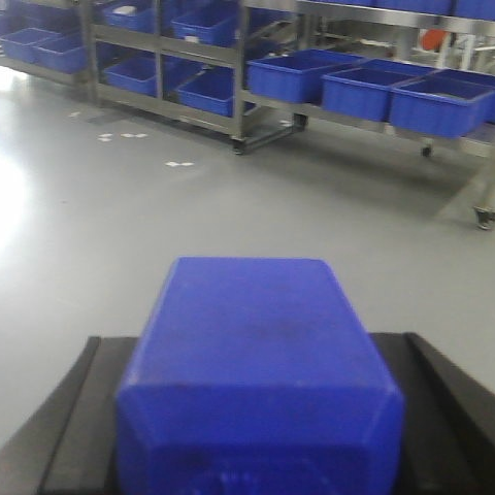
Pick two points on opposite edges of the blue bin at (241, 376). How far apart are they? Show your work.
Actual size ≈ 4.0 cm
Edges: (123, 376), (390, 376)
Size in the image = 390 - 123 = 267 px
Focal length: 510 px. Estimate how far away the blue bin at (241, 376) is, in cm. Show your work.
Distance = focal length · actual size / size in the image = 510 · 4.0 / 267 = 7.6 cm
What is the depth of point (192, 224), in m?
2.261
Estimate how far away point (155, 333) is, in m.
0.089
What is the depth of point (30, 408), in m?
1.342
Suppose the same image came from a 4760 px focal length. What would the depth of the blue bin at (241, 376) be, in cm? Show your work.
Distance = focal length · actual size / size in the image = 4760 · 4.0 / 267 = 71.3 cm
